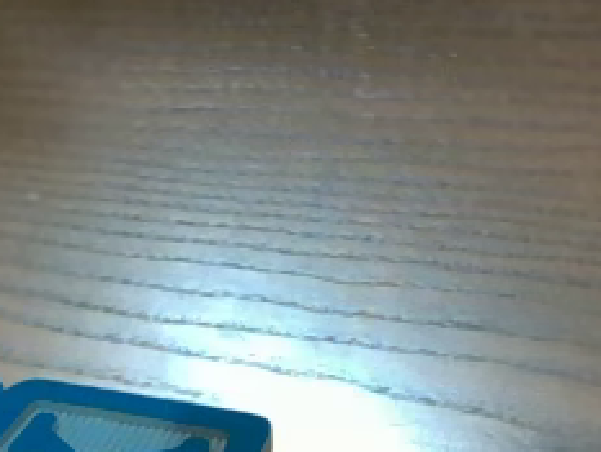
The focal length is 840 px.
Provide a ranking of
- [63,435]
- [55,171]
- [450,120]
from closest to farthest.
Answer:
[63,435]
[450,120]
[55,171]

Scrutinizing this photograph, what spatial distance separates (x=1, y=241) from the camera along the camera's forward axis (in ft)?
0.79

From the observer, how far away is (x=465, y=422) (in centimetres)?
22.7

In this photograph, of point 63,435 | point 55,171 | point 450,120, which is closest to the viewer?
point 63,435

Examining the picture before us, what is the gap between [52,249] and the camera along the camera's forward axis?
23.8 centimetres

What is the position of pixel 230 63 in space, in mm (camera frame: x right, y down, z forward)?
(-18, -42, 219)

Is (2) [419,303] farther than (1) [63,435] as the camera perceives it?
Yes

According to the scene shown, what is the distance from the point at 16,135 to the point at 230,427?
15.9 centimetres

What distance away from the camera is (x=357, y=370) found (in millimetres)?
229

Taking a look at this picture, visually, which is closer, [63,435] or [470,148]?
[63,435]

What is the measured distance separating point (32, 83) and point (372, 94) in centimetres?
9.3

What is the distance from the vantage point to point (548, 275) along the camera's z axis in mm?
216

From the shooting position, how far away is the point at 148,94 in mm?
224

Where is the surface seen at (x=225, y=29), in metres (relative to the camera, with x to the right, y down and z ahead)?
(-0.019, -0.050, 0.217)

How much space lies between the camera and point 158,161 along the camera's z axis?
0.745ft

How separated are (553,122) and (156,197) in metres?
0.10

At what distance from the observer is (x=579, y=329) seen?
217 mm

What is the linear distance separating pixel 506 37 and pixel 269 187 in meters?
0.07

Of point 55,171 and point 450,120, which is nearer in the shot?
point 450,120

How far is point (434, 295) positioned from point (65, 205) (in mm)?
105

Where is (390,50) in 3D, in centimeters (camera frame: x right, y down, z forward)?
(2.2, -4.3, 21.2)

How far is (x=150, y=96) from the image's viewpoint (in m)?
0.22

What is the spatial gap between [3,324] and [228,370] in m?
0.07
